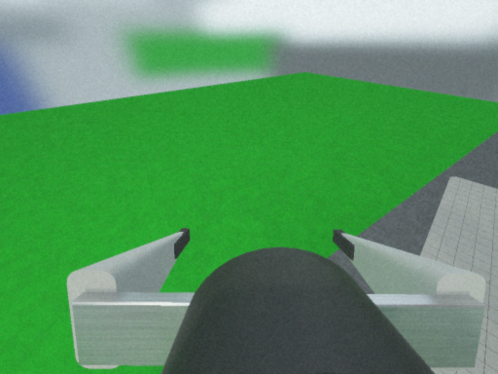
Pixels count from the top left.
the point at [486, 270] position wrt fingertips ... 30.0 centimetres right, 8.7 centimetres down, 10.3 centimetres forward.
TCP aim correction toward the point at [395, 245] ... 20.5 centimetres right, 7.0 centimetres down.
end effector tip to the point at [476, 230] distance ... 38.5 centimetres.
